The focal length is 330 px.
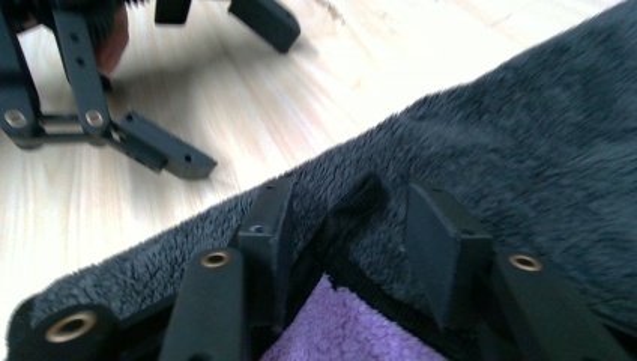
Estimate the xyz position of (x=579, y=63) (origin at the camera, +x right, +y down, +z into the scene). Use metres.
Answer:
(0.104, -0.046, 0.129)

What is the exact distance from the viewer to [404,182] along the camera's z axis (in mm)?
100

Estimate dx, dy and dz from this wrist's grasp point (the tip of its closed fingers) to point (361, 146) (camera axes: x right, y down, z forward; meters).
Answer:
(0.007, -0.019, 0.010)

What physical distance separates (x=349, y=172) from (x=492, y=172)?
0.05m

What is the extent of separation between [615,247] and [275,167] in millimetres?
124

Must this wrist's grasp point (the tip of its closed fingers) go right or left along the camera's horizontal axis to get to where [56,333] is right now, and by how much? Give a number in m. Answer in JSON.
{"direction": "left", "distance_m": 0.051}

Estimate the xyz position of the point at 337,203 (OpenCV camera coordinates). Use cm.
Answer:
(0.6, 0.7, 9.7)

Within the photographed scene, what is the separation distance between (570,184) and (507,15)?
0.12 m

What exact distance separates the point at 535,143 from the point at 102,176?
0.20 metres

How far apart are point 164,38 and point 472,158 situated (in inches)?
9.21

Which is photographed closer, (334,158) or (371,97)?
(334,158)

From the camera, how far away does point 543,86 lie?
0.419ft

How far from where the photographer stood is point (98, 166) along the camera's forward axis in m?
0.18

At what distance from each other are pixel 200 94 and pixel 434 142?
0.14m

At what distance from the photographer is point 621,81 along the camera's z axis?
12.3 cm

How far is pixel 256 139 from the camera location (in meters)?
0.17

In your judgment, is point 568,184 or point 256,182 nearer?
point 568,184

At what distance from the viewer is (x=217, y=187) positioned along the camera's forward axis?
15.4 cm

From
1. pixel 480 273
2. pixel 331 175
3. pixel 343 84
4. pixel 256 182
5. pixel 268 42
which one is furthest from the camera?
pixel 268 42

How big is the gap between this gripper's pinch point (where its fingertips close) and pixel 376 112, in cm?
6.4

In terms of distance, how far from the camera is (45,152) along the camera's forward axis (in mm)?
197

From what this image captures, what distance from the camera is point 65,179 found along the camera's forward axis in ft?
0.59

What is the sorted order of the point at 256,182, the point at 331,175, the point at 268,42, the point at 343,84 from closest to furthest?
the point at 331,175
the point at 256,182
the point at 343,84
the point at 268,42

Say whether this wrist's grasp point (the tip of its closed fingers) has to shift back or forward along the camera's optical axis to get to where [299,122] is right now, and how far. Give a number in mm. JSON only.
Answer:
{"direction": "forward", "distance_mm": 54}

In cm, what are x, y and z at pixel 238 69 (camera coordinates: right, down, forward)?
(-4.9, -6.8, 20.2)

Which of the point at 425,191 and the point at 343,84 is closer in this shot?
the point at 425,191

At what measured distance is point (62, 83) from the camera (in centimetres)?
23.8
